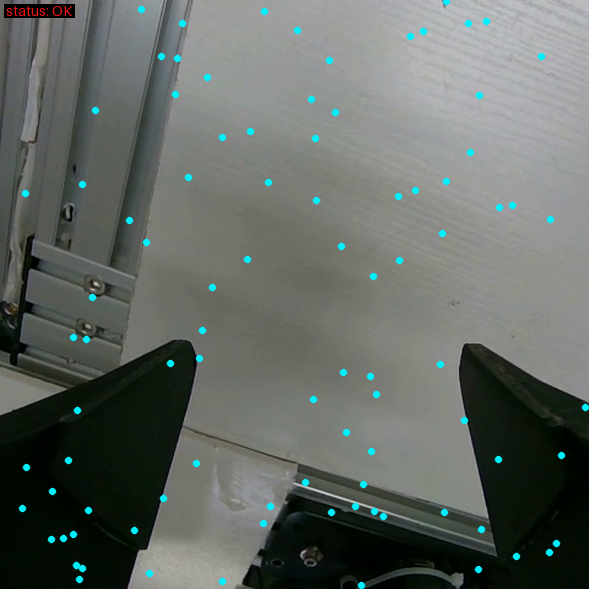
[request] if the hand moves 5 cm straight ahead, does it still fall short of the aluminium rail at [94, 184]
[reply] yep
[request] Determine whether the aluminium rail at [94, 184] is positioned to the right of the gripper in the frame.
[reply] nope
